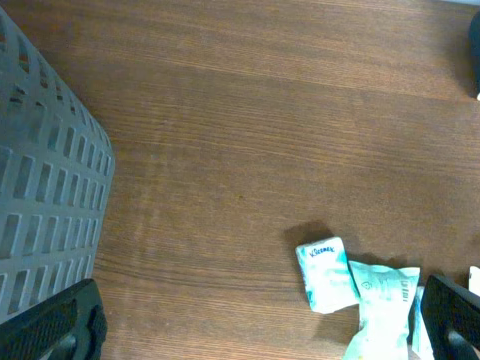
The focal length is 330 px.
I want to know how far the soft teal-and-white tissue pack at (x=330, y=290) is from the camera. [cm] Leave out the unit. 35.2
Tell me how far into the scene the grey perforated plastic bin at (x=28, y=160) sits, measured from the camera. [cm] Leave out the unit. 21.4
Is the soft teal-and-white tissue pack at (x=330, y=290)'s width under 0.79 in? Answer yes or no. No
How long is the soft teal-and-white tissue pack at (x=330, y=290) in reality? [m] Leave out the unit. 0.076
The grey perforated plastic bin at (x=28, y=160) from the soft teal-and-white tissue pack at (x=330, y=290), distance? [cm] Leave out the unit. 29.8
